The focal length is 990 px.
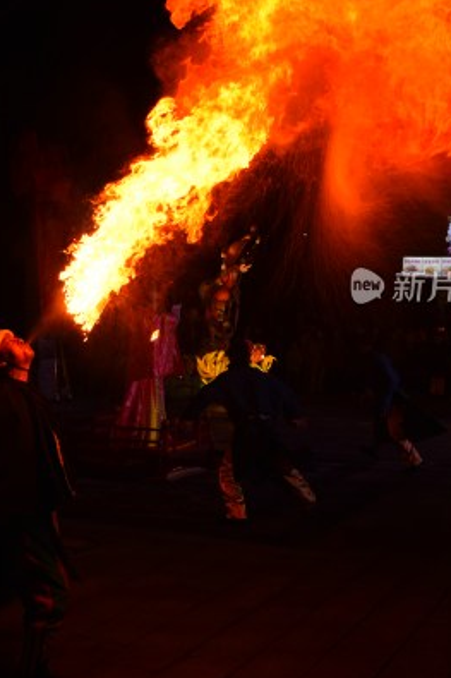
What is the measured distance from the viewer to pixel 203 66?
35.7 feet

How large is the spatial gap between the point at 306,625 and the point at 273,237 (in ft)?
43.5

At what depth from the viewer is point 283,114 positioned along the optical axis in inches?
426

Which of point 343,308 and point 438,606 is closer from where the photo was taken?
point 438,606

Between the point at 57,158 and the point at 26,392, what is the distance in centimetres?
1207

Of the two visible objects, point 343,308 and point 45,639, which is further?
point 343,308

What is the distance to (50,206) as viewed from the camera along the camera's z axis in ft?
56.0

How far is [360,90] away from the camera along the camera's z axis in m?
10.5

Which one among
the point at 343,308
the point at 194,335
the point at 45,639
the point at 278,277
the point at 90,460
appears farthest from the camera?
the point at 343,308

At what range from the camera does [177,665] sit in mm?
5267

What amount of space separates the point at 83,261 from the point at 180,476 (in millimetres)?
3215

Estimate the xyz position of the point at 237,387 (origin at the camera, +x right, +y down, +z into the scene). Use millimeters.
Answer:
(102, 424, 8959)

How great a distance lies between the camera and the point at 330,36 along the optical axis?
10.2 m

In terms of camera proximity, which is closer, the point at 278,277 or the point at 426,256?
the point at 278,277

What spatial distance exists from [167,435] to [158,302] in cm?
158

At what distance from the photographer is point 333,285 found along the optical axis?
105 ft

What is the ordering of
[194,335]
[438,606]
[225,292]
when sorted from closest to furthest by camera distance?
[438,606] < [225,292] < [194,335]

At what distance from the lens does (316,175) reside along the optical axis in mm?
18909

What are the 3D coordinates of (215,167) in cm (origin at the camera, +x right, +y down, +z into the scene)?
(-11, -181, 1038)

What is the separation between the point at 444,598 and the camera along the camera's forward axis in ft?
22.3

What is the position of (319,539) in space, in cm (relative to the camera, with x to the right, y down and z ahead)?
(78, 167, 847)

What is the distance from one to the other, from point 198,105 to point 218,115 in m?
0.28

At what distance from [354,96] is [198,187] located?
194 cm
